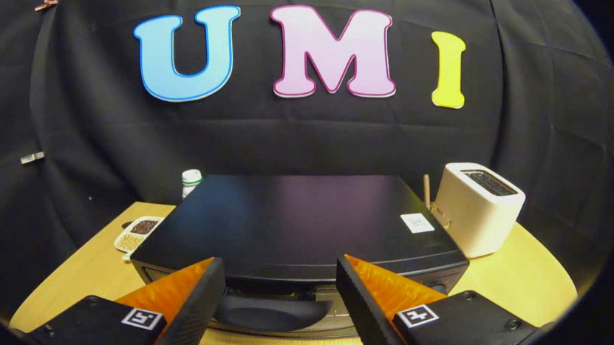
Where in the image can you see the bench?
(528, 284)

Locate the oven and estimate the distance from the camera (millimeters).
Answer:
(292,224), 238 millimeters

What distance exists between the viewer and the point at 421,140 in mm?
731

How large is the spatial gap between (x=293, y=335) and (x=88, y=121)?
0.855 metres

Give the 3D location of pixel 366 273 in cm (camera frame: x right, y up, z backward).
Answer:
(3.3, -6.3, -11.9)

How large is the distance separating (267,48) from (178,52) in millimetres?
257

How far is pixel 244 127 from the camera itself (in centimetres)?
64.1

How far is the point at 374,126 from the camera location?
69.0 centimetres

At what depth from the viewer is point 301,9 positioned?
1.744ft

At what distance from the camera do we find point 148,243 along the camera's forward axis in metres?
0.189

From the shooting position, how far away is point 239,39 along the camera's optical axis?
544mm

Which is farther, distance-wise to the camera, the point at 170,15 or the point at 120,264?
the point at 170,15

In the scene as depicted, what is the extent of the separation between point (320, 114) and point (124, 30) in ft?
2.294

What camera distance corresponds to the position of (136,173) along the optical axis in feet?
2.056

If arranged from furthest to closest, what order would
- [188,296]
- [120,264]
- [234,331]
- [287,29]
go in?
[287,29] > [120,264] > [234,331] > [188,296]

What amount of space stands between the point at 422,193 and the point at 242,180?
0.694 meters

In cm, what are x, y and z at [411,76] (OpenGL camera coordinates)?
(33.6, 33.5, -65.0)

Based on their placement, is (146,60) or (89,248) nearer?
(89,248)

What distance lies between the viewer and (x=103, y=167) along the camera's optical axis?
0.584m
